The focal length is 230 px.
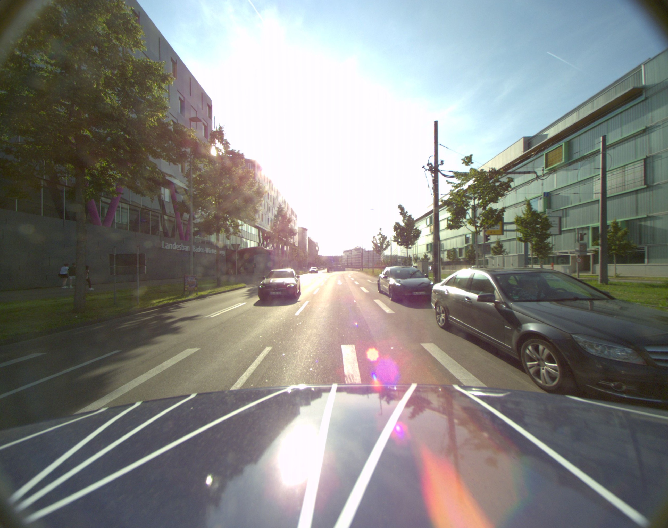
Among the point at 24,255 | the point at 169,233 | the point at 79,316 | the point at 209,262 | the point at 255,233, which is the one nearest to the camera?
the point at 79,316

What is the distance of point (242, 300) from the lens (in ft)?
39.9

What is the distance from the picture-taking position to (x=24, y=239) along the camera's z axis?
14.9 meters

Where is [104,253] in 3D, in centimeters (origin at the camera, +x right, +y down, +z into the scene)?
(-1962, -110, 1996)

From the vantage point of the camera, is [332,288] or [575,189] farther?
[575,189]

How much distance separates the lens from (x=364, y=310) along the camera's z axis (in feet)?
28.4

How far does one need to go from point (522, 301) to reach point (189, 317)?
31.3 ft

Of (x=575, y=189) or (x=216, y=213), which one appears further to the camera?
(x=575, y=189)

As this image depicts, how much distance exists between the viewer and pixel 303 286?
18.9 m

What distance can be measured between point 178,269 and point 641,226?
57851 mm

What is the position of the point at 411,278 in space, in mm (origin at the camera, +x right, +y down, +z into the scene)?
(3682, 557, 11308)

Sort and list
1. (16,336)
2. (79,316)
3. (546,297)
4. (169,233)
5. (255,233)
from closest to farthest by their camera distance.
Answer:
(546,297)
(16,336)
(79,316)
(169,233)
(255,233)

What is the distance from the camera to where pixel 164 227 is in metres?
29.7

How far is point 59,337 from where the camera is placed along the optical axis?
20.3ft

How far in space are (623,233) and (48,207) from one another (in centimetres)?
5555

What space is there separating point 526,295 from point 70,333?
11.1 meters

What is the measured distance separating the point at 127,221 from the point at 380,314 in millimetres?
28577

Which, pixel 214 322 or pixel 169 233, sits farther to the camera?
pixel 169 233

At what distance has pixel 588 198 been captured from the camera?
35.3 metres

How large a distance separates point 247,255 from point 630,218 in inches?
2369

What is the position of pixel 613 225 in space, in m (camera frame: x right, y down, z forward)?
(32.54, -4.75, 27.44)

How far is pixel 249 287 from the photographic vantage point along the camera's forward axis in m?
19.5

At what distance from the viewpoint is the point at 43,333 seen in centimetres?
628
